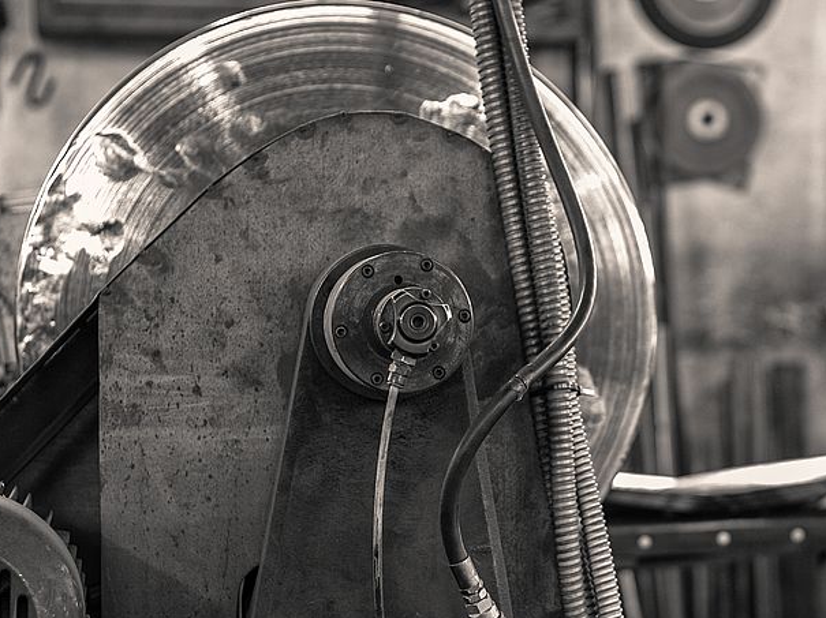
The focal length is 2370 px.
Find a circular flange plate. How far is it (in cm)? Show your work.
Position in the image: (391, 321)
Edges: (311, 318), (473, 322)
Size in pixels = sqrt((473 - 311)**2 + (322 - 318)**2) = 162 px
Physical size ~ 17.0 cm
Depth = focal length * physical size / size in pixels = 2370 * 17.0 / 162 = 248.7 cm
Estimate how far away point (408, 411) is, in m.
2.557
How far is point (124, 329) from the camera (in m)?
2.535
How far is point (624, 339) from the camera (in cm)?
295.8
